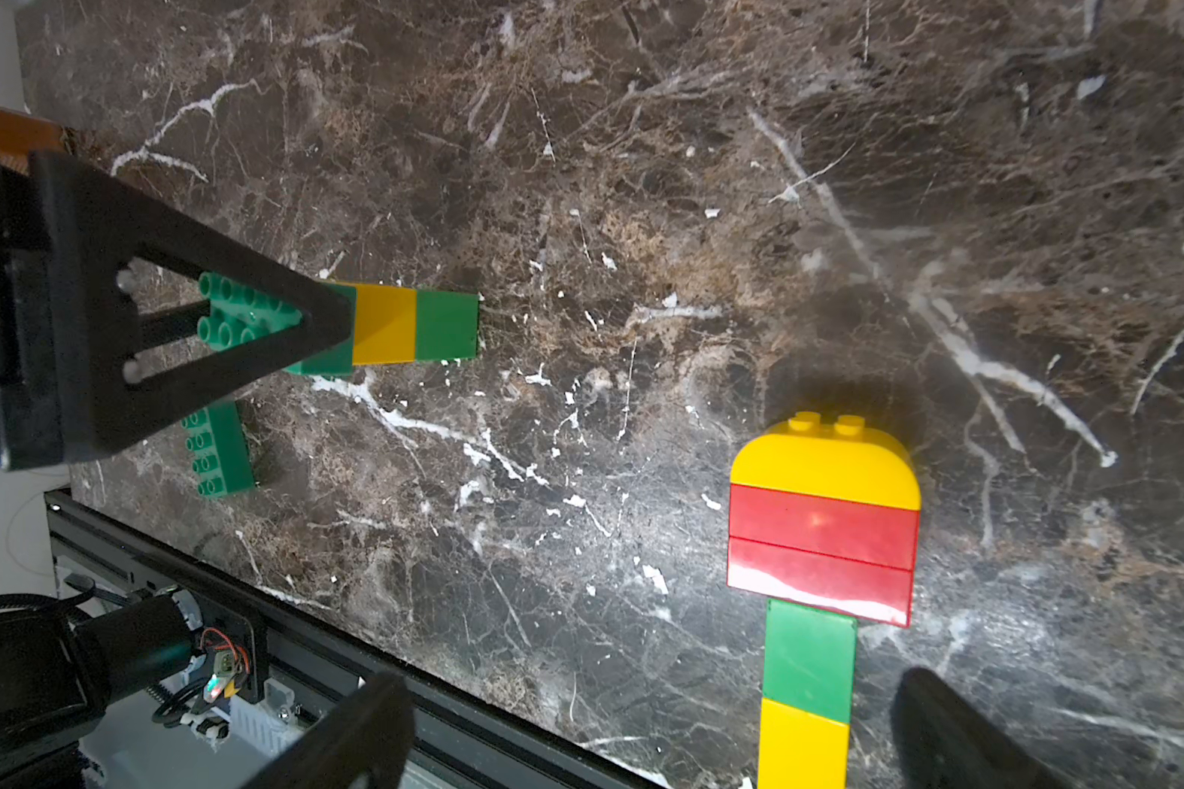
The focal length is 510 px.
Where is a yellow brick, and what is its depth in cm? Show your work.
Location: (802, 739)
Opposite edges: (759, 757), (846, 763)
Apparent span = √((846 − 759)² + (763 − 757)²) = 87 px
Physical span ≈ 3.2 cm
Depth = focal length × physical span / apparent span = 510 × 3.2 / 87 = 18.8 cm
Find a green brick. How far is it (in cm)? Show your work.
Location: (807, 635)
Opposite edges: (805, 711), (812, 608)
Apparent span = √((812 − 805)² + (711 − 608)²) = 103 px
Physical span ≈ 3.8 cm
Depth = focal length × physical span / apparent span = 510 × 3.8 / 103 = 18.8 cm
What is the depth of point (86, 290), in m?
0.116
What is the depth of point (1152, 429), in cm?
16.2
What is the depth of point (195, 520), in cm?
42.9
